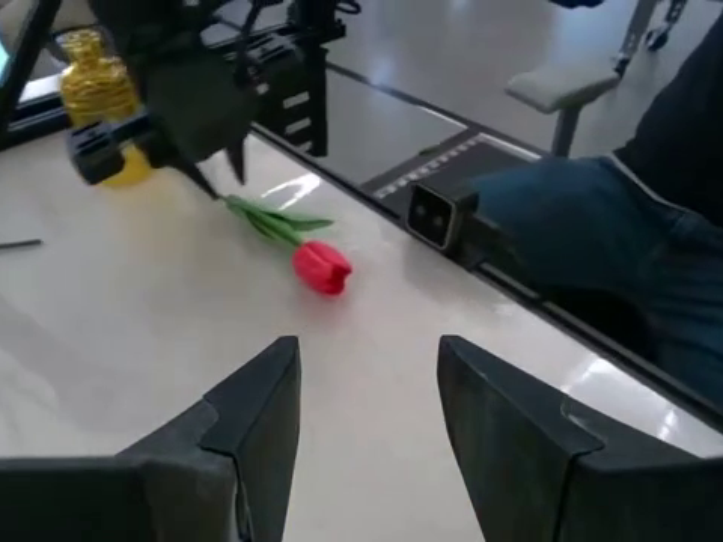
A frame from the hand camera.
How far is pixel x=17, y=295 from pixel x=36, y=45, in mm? 290 mm
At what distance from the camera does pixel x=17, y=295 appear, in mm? 356 mm
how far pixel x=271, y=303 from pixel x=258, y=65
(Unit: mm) 178 mm
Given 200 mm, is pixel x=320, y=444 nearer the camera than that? no
